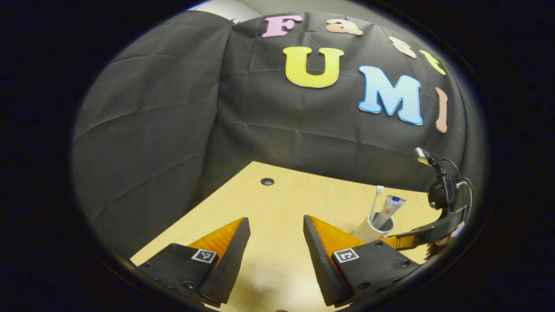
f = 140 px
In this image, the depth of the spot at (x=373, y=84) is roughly 549 mm.
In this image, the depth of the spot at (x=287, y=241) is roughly 331 mm.
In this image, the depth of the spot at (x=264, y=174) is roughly 699 mm.
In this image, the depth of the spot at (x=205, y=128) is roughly 897 mm.
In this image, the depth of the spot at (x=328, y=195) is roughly 559 mm.
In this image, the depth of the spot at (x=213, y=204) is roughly 447 mm.
